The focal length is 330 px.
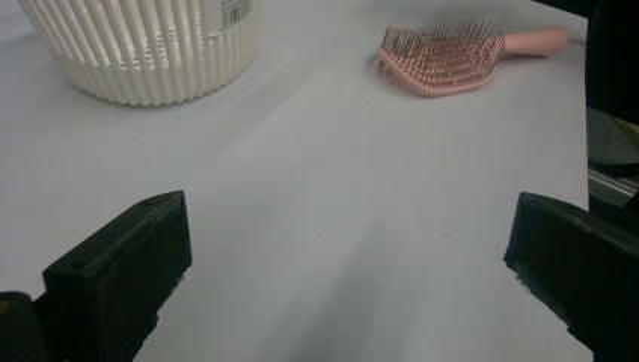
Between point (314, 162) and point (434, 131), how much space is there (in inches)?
4.05

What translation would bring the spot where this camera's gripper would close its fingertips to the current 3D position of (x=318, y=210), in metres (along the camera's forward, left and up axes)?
(0.077, 0.010, -0.009)

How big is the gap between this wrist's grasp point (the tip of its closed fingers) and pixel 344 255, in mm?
69

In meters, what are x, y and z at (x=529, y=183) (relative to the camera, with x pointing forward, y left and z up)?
(0.230, -0.148, -0.001)

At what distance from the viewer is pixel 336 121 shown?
0.243 meters

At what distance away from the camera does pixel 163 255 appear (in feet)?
0.263

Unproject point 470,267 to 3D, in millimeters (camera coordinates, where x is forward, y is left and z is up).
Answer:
(180, -84, -48)

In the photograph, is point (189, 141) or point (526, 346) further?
point (189, 141)

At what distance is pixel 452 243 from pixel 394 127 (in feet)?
0.324

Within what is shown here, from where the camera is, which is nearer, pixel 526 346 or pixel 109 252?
pixel 109 252

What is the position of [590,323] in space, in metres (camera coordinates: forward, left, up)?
(0.065, -0.054, -0.028)

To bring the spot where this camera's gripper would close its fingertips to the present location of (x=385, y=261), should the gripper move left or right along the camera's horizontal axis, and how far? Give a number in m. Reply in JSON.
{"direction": "right", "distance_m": 0.025}

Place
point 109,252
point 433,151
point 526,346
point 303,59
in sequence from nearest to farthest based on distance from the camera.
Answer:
point 109,252, point 526,346, point 433,151, point 303,59

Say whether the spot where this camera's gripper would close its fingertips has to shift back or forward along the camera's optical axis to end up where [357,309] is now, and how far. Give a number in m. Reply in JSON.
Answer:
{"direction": "forward", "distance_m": 0.044}

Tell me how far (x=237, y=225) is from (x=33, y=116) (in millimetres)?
154

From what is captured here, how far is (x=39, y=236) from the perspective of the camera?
15.8cm

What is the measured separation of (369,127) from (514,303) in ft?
0.470

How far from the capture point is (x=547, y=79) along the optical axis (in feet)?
1.077

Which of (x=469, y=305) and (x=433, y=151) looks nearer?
(x=469, y=305)

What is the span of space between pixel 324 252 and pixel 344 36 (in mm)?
239

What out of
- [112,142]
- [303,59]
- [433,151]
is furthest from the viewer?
[303,59]

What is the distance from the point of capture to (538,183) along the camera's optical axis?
0.231 metres

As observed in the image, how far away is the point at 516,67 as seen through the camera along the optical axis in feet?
1.103

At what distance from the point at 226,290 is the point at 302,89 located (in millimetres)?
167

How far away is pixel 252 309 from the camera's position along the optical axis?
150 mm

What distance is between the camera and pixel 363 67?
296mm

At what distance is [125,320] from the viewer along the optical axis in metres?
0.067
